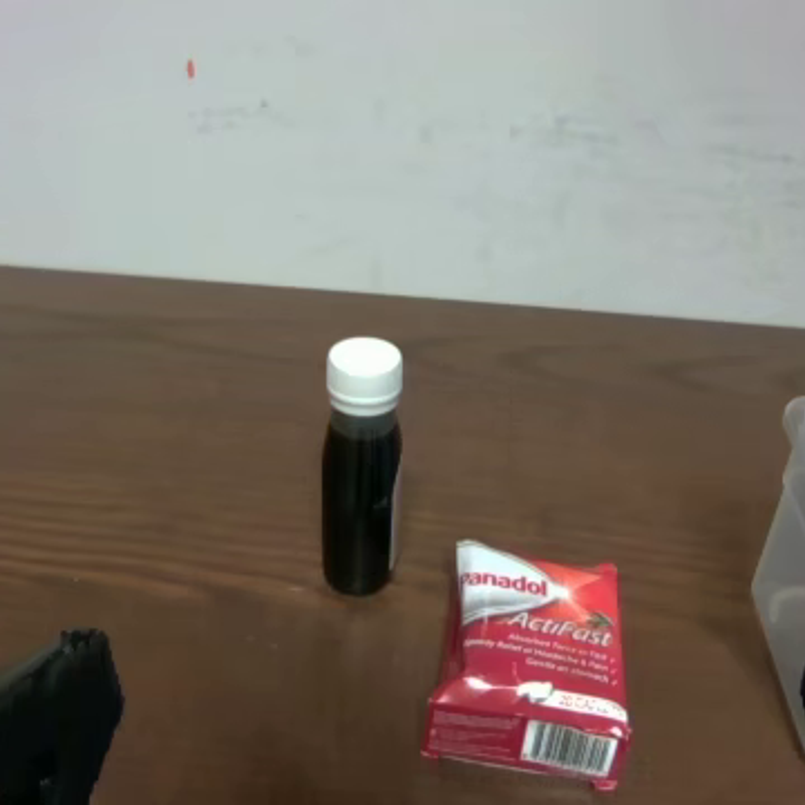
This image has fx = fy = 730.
* **fingertip approach offset of the white cap:** 18.8 centimeters
* **lateral move to align with the white cap:** left: 3.0 centimeters
